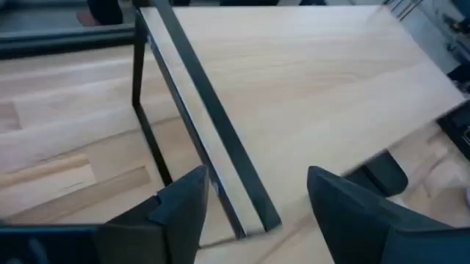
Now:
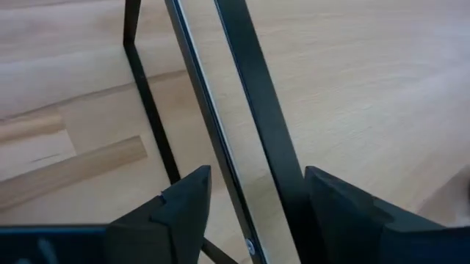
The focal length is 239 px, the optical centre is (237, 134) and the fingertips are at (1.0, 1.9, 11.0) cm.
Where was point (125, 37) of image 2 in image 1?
[133, 99]
